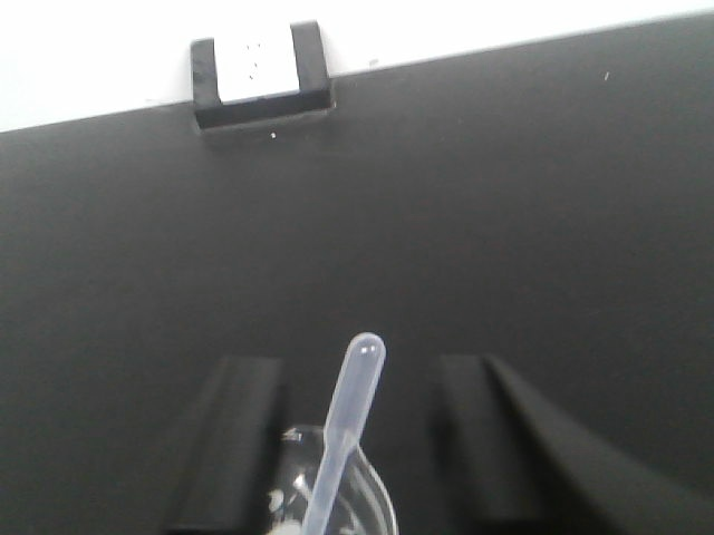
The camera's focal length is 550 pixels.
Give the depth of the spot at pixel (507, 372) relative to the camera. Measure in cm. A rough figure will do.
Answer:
11 cm.
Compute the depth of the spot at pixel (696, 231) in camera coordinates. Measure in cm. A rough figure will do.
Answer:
36 cm.
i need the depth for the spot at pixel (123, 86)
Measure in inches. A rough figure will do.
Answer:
25 in.
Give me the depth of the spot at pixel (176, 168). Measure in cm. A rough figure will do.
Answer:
53 cm.
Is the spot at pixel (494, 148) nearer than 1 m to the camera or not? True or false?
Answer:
True.
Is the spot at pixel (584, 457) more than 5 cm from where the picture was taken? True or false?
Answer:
True.
